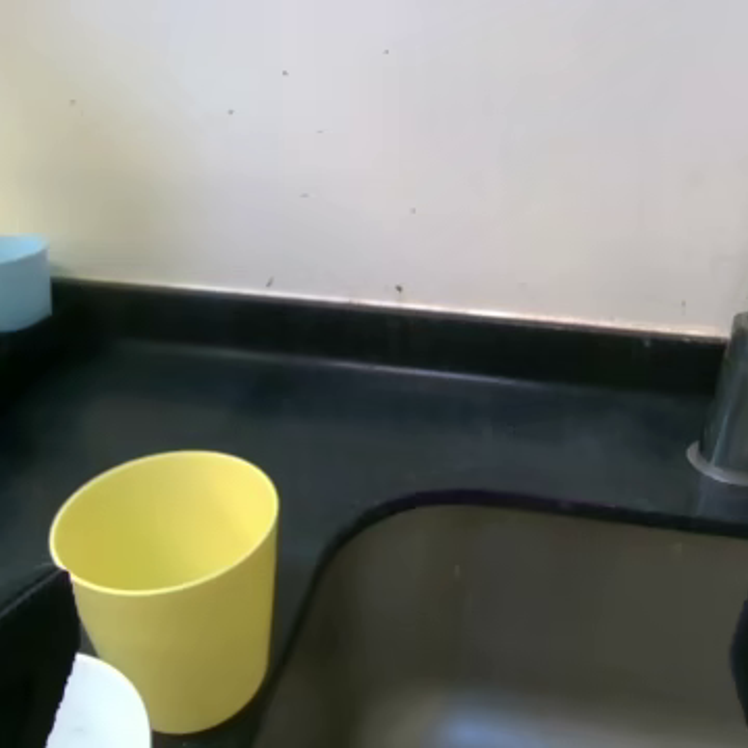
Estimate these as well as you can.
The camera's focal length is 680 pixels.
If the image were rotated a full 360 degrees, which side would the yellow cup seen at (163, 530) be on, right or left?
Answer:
Left.
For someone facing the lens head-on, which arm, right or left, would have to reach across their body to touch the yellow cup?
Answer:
Left.
